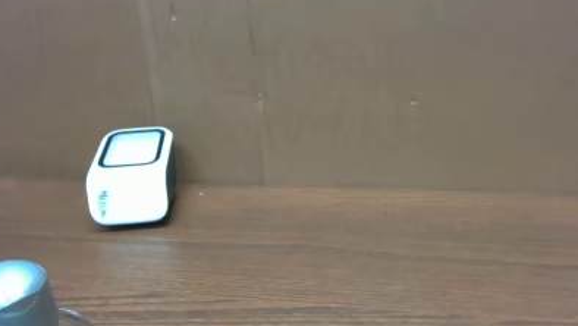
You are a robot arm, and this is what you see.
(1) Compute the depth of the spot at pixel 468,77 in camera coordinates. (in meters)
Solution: 0.560
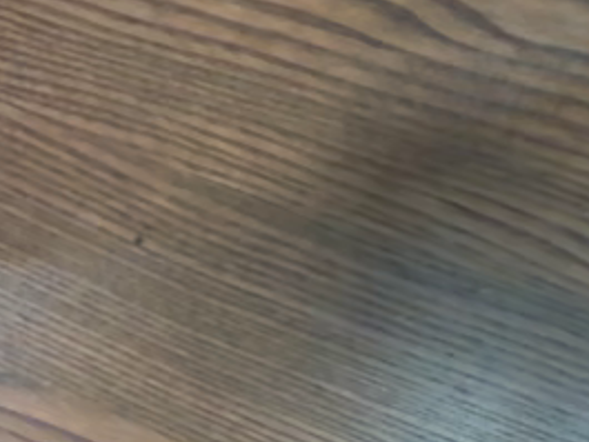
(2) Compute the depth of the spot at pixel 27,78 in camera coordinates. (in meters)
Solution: 0.236
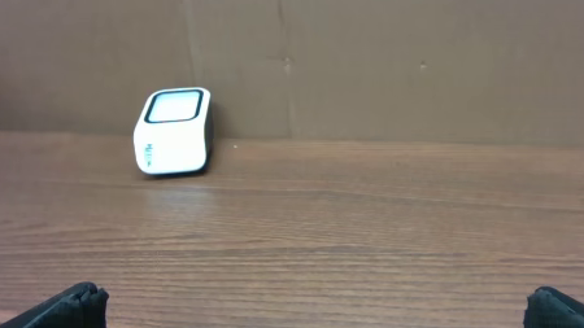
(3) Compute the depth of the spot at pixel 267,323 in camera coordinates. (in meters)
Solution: 0.335
